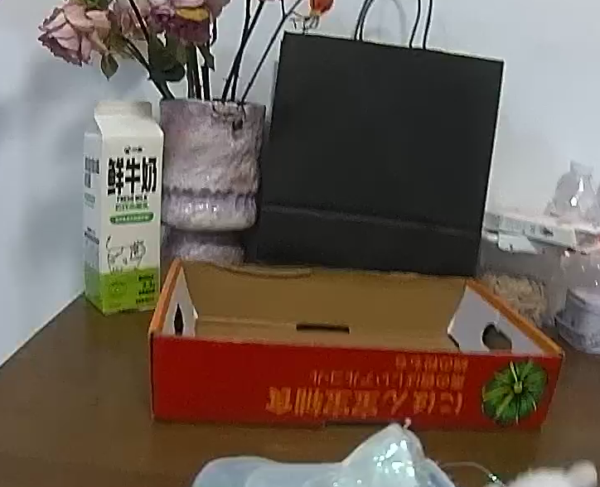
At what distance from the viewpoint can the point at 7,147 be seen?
0.805 metres

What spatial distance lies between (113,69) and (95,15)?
7.2 centimetres

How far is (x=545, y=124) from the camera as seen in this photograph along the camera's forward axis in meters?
0.776

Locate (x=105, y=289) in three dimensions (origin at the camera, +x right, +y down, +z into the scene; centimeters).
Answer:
(-21.5, 4.7, 66.2)

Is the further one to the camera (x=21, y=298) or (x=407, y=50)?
(x=21, y=298)

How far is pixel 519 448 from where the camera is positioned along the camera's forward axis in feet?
1.472

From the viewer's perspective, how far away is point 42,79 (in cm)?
78.5

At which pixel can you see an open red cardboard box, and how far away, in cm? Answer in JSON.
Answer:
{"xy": [351, 371], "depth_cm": 44.6}

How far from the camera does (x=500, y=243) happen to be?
2.275 ft

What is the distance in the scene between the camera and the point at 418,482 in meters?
0.101

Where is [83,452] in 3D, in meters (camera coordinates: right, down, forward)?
(-0.152, 0.141, 0.392)

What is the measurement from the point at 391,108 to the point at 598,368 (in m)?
0.375

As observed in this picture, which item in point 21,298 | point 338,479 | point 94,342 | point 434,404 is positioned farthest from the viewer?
point 21,298

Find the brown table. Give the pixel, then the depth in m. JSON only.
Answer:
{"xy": [20, 424], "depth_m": 0.416}

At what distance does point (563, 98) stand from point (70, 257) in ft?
2.332

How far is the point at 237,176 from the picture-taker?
691mm

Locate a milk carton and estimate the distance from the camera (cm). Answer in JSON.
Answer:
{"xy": [122, 218], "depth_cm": 65.5}

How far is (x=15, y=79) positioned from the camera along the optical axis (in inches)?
30.93

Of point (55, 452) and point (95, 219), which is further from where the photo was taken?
point (95, 219)

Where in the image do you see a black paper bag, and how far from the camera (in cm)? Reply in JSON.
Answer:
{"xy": [377, 169], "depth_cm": 68.7}

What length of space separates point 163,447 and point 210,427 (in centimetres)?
4.5
